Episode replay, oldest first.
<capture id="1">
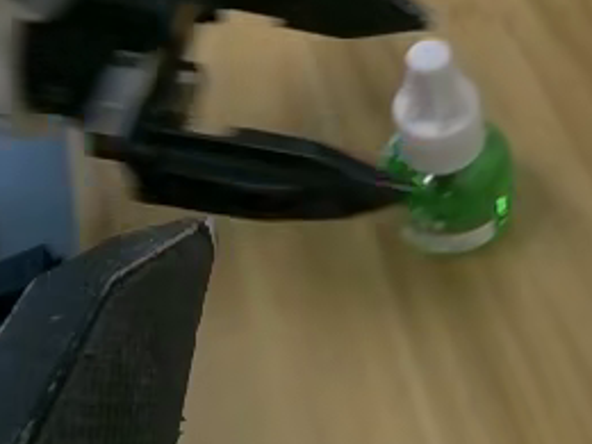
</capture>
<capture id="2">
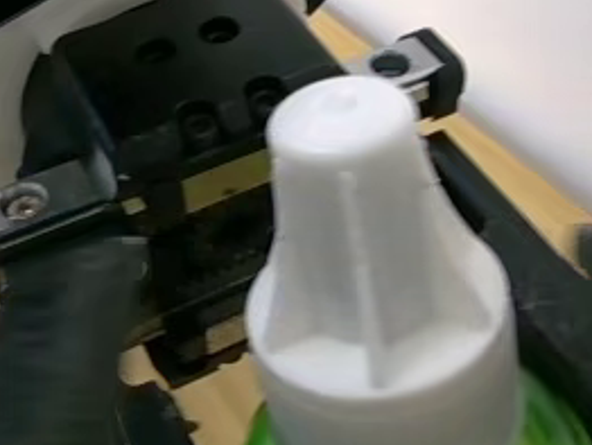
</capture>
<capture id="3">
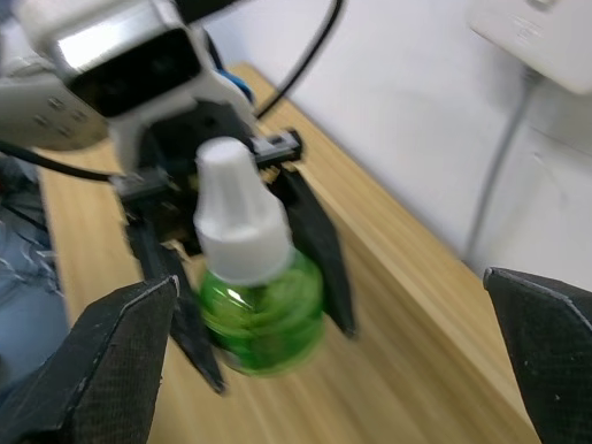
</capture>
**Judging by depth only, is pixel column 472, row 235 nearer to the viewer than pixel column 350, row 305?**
Nope.

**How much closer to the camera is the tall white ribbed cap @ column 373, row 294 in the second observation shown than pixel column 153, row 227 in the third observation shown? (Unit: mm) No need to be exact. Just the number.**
82

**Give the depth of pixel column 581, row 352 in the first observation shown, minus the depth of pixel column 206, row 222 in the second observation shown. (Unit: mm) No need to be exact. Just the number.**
128

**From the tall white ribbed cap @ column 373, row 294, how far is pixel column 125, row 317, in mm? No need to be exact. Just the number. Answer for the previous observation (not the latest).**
26

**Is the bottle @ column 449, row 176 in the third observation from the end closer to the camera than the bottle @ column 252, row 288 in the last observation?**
Nope.

